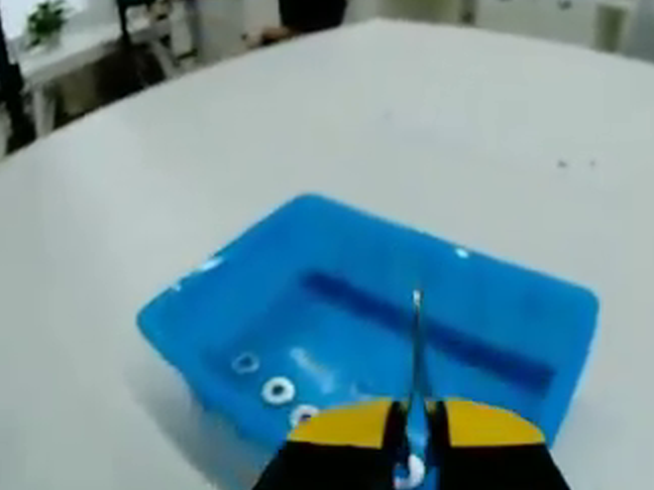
### Report the depth value at the surface at 214,315.
a. 219 mm
b. 615 mm
c. 131 mm
d. 367 mm
a.

### Work out how far the surface at 572,93 is from the camera's viewpoint.
a. 491 mm
b. 114 mm
c. 236 mm
a.

### Out of the surface at 610,35 and the surface at 594,245, which one is the farther away?
a. the surface at 594,245
b. the surface at 610,35
b.

### How far away does the surface at 138,414 sit from the point where this was shot?
a. 123 mm
b. 203 mm
b.

### For my depth test, please say which of the surface at 398,353 and the surface at 418,134 is the farther object.
a. the surface at 398,353
b. the surface at 418,134
b.

### Estimate the true distance between the surface at 594,245 and the surface at 572,93.
a. 221 mm
b. 551 mm
c. 349 mm
c.

